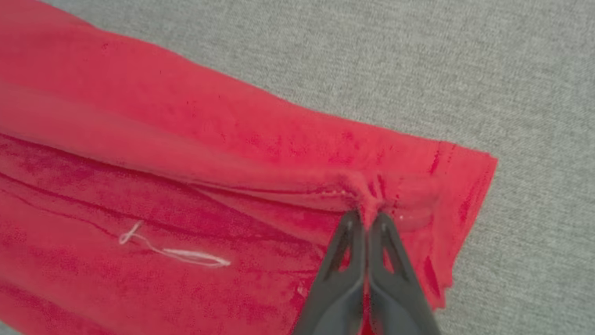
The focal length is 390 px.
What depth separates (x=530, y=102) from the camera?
0.479ft

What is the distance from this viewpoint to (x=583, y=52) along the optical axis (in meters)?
0.147

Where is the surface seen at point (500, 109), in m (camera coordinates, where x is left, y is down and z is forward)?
(-0.082, -0.024, 0.148)

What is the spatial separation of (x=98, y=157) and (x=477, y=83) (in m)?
0.159

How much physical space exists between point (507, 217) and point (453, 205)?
2.3 cm

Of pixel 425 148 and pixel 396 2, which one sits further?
pixel 396 2

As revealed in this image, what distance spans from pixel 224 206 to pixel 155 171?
0.031m

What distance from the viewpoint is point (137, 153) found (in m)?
0.163

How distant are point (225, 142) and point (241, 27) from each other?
59mm

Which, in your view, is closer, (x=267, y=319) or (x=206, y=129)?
(x=267, y=319)

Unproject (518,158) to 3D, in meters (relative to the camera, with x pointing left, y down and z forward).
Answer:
(-0.087, -0.004, 0.141)

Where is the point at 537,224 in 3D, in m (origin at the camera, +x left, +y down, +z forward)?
(-0.091, 0.021, 0.134)

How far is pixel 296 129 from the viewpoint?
0.519 feet

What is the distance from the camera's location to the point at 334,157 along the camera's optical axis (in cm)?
15.0

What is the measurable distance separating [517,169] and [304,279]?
0.093 meters

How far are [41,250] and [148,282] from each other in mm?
51

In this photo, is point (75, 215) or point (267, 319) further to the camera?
point (75, 215)

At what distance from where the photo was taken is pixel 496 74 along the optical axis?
15.2cm

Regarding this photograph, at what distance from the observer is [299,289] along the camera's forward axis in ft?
0.470

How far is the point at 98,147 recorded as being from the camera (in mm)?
168

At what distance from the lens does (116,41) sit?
0.599ft
